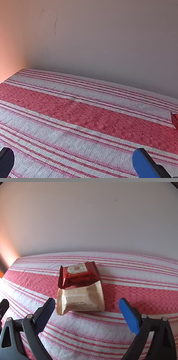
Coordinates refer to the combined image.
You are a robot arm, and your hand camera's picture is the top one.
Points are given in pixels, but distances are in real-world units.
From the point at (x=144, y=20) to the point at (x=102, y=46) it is 10.5 centimeters.
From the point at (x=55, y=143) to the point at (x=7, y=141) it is 6.9 centimeters.
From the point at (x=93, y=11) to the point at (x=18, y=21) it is 20.4 centimeters.
